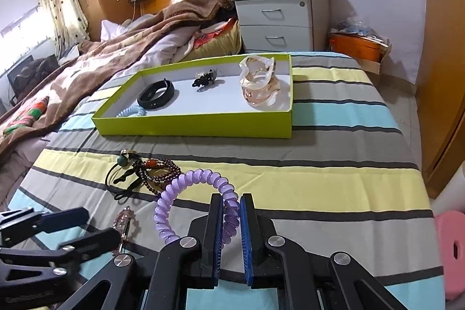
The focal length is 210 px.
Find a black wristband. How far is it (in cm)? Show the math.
Pixel: (145, 99)
Opposite edges: (138, 104), (174, 86)
Apparent size = sqrt((174 - 138)^2 + (104 - 86)^2) = 40 px
Actual size ≈ 6.1 cm
Distance = focal length * actual size / apparent size = 210 * 6.1 / 40 = 32.0 cm
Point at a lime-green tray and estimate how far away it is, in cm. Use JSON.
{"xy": [226, 114], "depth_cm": 20.4}
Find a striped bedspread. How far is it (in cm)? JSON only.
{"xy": [343, 185], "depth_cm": 15.8}
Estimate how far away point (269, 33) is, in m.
0.927
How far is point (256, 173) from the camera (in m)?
0.187
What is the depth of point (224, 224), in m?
0.121
